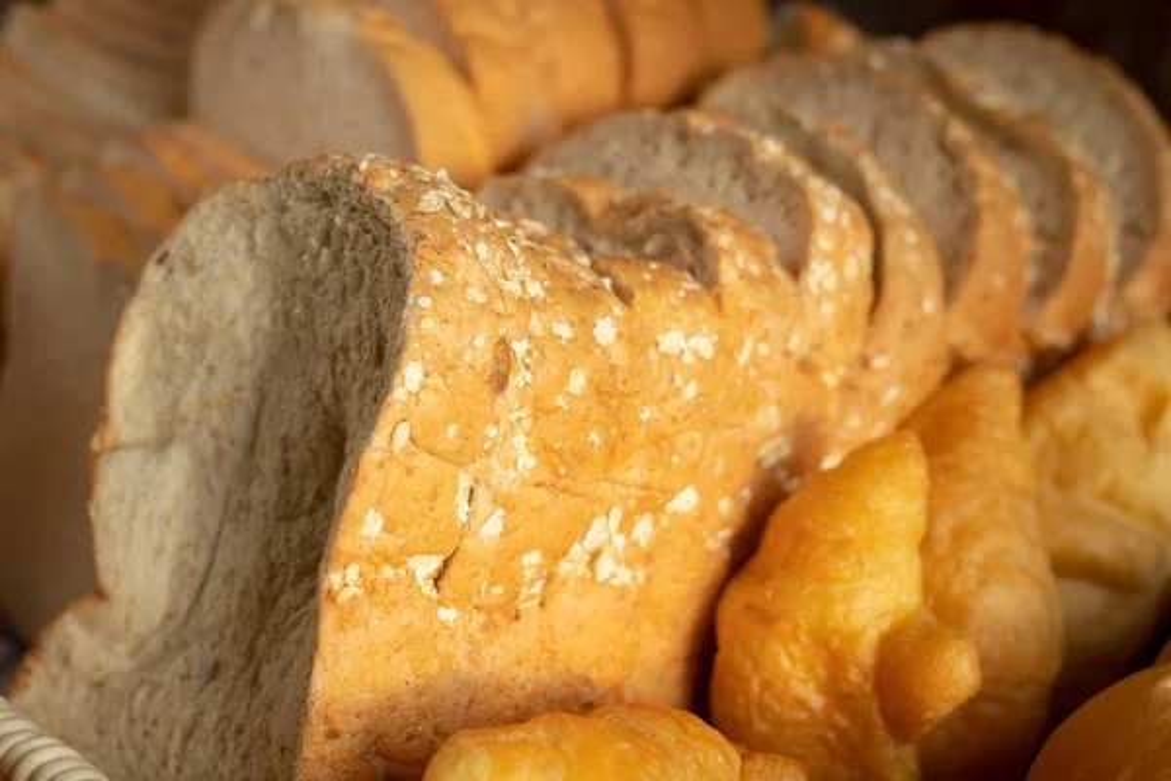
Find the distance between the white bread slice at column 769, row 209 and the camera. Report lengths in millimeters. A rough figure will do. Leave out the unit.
420
